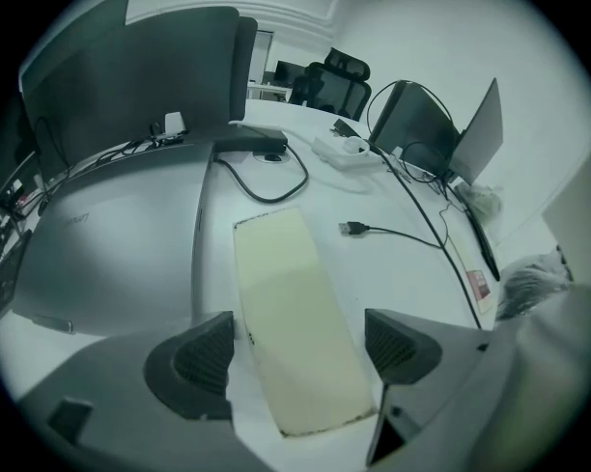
Input: Tell me if the surface at [391, 152] is farther away than the surface at [355, 193]. (Y/N)
Output: Y
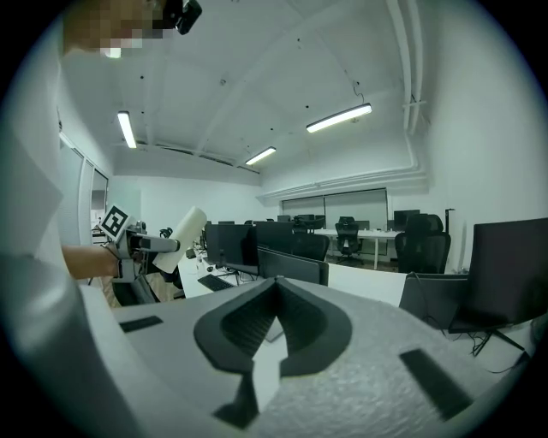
Input: Tell me if the surface at [210, 112] is farther away than the surface at [370, 230]. (Y/N)
Output: N
